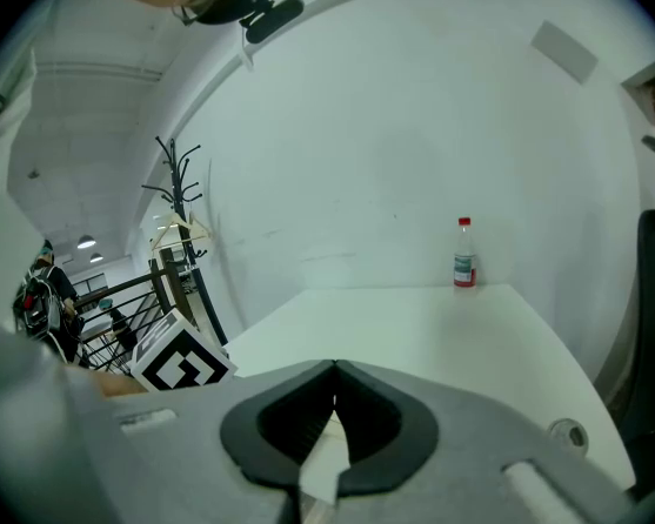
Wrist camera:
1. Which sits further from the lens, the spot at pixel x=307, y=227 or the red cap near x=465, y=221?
I'd go with the spot at pixel x=307, y=227.
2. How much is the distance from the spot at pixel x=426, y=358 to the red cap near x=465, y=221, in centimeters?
They're about 37.6 centimetres apart.
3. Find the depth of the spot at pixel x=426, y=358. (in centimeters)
Approximately 27.9 centimetres.
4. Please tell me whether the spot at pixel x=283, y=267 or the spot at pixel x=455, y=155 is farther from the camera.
The spot at pixel x=283, y=267 is farther.
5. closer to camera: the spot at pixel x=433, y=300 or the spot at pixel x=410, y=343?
The spot at pixel x=410, y=343, I think.
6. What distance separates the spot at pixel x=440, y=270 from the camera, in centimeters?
The camera is 55.0 centimetres from the spot at pixel x=440, y=270.
